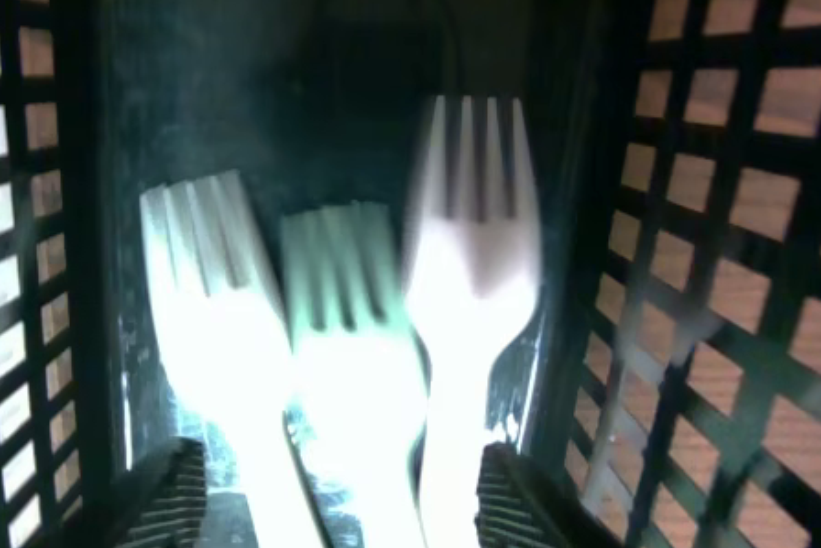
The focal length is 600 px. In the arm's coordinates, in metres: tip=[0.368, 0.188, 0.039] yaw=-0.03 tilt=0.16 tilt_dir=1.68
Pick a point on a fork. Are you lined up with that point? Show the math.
Fork: pixel (215, 297)
Spot straight below the gripper: (338, 432)
Offset right in the image ~ -0.023 m
Offset up in the image ~ 0.024 m
Image right, in the arm's axes = (cos(yaw), sin(yaw)) = (cos(-0.03), sin(-0.03)) = (1.000, -0.030)
Image up, in the arm's axes = (-sin(yaw), cos(yaw)) = (0.030, 1.000)
Move = offset right * image right + offset up * image up = -0.023 * (1.000, -0.030) + 0.024 * (0.030, 1.000) = (-0.022, 0.025) m
Goal = tip + move = (0.368, 0.188) + (-0.022, 0.025) = (0.346, 0.213) m
Distance to move = sqrt((-0.022)**2 + 0.025**2) = 0.033 m
Lined up (within 0.02 m)? 0.033 >= 0.02, so no
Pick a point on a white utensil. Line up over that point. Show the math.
White utensil: pixel (356, 360)
Spot straight below the gripper: (338, 432)
Offset right in the image ~ 0.004 m
Offset up in the image ~ 0.014 m
Image right, in the arm's axes = (cos(yaw), sin(yaw)) = (cos(-0.03), sin(-0.03)) = (1.000, -0.030)
Image up, in the arm's axes = (-sin(yaw), cos(yaw)) = (0.030, 1.000)
Move = offset right * image right + offset up * image up = 0.004 * (1.000, -0.030) + 0.014 * (0.030, 1.000) = (0.004, 0.014) m
Goal = tip + move = (0.368, 0.188) + (0.004, 0.014) = (0.372, 0.202) m
Distance to move = sqrt(0.004**2 + 0.014**2) = 0.015 m
Lined up to begin with (within 0.02 m)? 0.015 < 0.02, so yes
